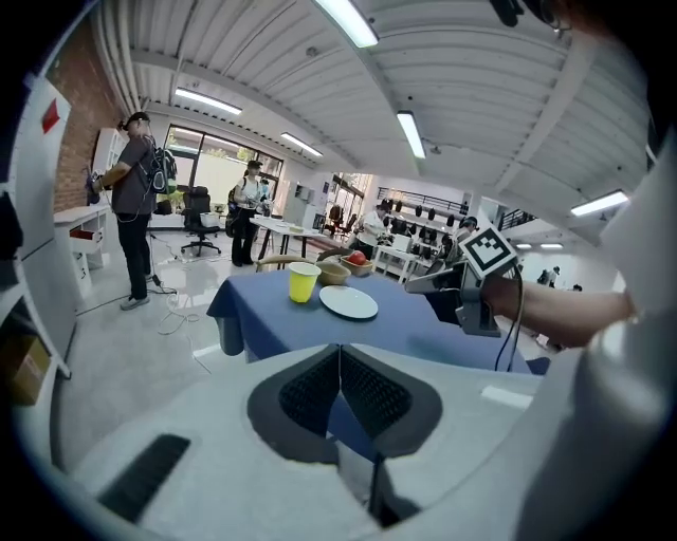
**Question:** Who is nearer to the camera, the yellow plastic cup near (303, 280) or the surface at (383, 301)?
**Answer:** It's the yellow plastic cup near (303, 280).

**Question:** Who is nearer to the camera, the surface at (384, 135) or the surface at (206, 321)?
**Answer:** It's the surface at (206, 321).

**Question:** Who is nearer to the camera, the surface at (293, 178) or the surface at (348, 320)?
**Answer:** It's the surface at (348, 320).

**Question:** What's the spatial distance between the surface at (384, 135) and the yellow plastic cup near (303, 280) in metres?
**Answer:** They're about 3.61 m apart.

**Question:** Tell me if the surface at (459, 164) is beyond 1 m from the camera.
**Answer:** yes

